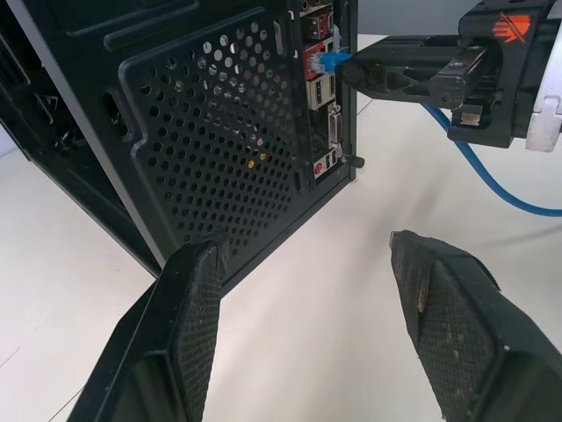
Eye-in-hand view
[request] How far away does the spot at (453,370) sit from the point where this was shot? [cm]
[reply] Depth: 6.8 cm.
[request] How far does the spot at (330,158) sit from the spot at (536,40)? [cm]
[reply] Roughly 15.9 cm in a straight line.
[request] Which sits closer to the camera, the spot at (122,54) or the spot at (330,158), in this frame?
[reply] Looks like the spot at (122,54).
